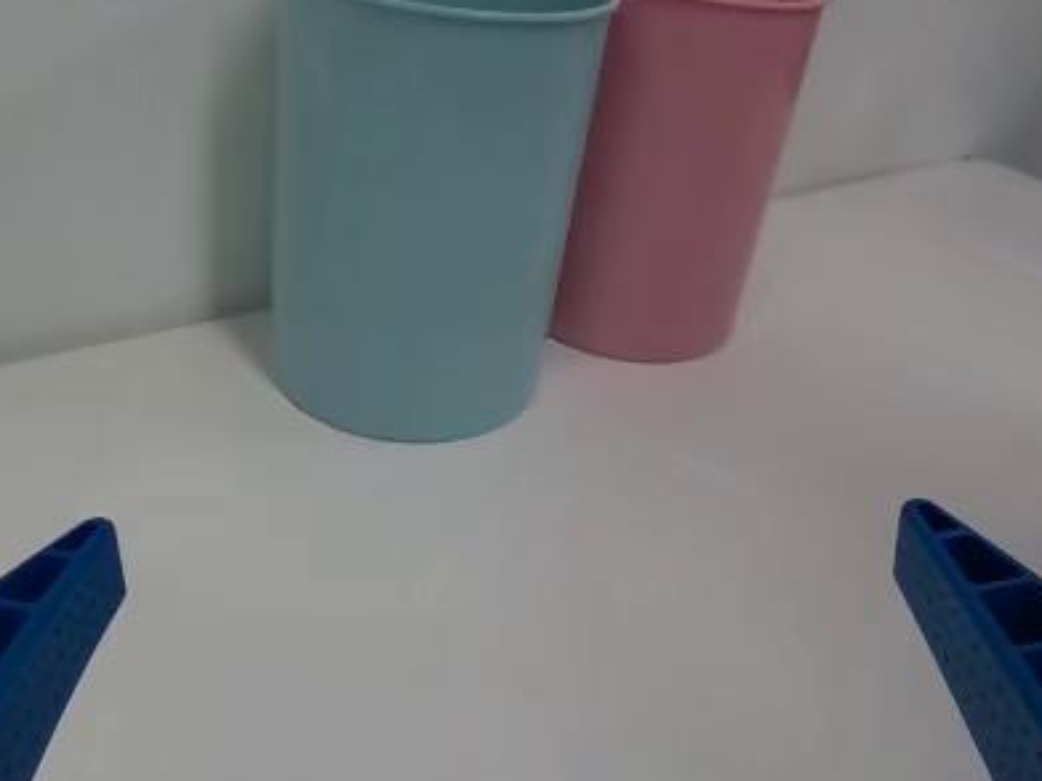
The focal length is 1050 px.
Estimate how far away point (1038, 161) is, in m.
1.124
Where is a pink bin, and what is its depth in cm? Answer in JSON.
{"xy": [696, 89], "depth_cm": 55.4}
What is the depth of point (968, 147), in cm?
105.9
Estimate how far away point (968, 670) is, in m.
0.124
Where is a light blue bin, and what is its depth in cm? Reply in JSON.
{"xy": [427, 153], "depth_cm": 45.7}
